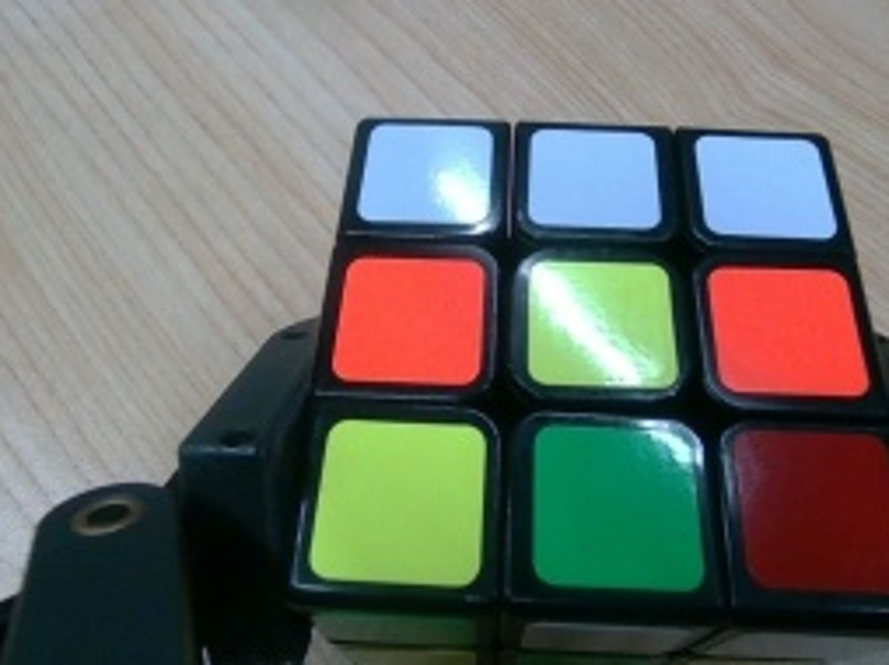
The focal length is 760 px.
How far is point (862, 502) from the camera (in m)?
0.066
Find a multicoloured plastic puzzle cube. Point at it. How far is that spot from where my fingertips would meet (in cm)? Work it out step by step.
Where the fingertips would meet: pixel (555, 394), depth: about 11.2 cm
Multicoloured plastic puzzle cube: pixel (603, 365), depth: about 7.3 cm
Forward = object depth - fingertip depth = 7.3 - 11.2 = -3.9 cm
Right of the fingertips: about 0.1 cm
Down from the fingertips: about -0.6 cm
Distance = sqrt(forward^2 + right^2 + down^2) = sqrt((-3.9)^2 + 0.1^2 + (-0.6)^2) = 3.9 cm
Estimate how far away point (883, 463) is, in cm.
6.8
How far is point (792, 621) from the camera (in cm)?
6.2
